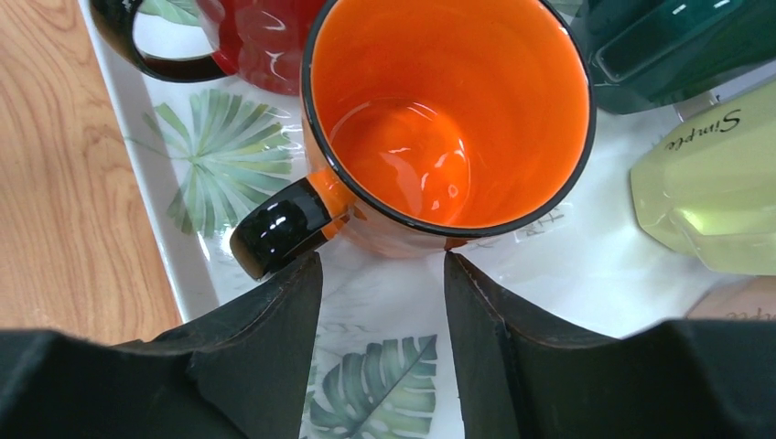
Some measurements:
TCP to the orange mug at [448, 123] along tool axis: 2.7in
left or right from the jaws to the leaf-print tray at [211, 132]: Left
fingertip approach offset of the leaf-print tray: 2.5in
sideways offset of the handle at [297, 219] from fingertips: Left: 0.8in
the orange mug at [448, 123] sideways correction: Right: 1.4in
